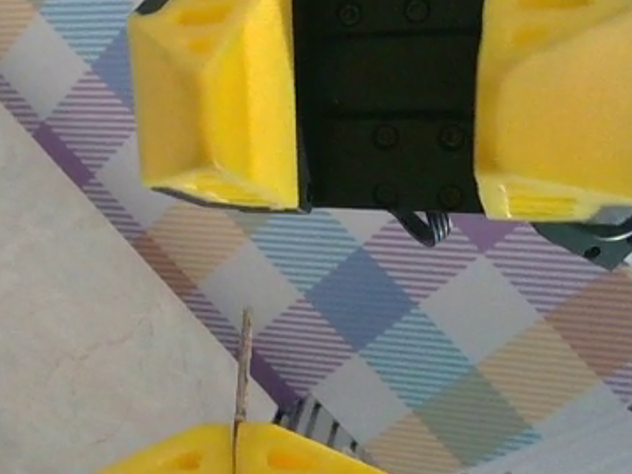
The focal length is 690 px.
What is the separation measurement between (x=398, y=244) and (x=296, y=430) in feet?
0.733

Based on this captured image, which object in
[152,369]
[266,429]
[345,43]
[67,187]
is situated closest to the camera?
[266,429]

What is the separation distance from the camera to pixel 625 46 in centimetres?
10.0

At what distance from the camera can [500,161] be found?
9.4 centimetres

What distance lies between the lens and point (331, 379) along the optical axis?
806mm

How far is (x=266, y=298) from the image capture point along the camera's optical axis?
2.602 feet

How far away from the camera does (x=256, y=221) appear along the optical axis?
0.771 meters

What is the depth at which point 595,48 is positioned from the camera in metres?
0.098

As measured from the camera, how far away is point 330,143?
0.175m

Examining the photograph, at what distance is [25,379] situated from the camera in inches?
19.04

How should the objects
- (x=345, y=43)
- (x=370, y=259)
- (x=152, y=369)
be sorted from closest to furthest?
1. (x=345, y=43)
2. (x=152, y=369)
3. (x=370, y=259)

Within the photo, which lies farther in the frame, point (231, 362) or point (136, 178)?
point (136, 178)

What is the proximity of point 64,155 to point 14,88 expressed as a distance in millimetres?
99

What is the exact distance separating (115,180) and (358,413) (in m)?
0.387

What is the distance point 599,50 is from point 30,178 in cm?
63.9

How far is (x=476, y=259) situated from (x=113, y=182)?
1.352 ft

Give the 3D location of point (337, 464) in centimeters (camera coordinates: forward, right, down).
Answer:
(8.0, 0.2, 2.6)

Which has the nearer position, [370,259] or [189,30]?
[189,30]

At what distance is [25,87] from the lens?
77.4 centimetres

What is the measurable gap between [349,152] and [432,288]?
1.973 feet

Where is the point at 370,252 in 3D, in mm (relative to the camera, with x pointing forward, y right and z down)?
(761, 57, 16)

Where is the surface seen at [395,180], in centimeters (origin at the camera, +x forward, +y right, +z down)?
(17.4, 1.9, -1.4)
